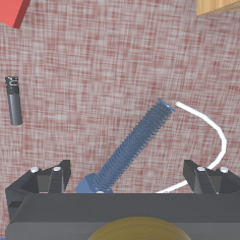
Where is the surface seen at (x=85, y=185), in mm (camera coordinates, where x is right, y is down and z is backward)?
(-34, 62, -204)

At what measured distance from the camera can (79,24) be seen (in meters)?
0.18

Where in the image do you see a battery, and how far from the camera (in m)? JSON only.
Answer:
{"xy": [13, 100], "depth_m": 0.186}

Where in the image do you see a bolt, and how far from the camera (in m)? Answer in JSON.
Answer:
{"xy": [127, 150], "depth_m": 0.195}

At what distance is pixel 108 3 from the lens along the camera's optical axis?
175 millimetres

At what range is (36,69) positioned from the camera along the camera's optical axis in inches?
7.42

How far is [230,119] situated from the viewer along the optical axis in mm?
215

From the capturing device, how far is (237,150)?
0.23 meters

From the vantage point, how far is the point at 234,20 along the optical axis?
18.6 cm

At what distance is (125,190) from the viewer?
23.4 cm

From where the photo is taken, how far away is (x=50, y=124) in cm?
20.6

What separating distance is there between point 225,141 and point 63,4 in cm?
19.5

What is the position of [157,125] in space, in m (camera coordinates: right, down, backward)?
(0.032, 0.005, -0.188)
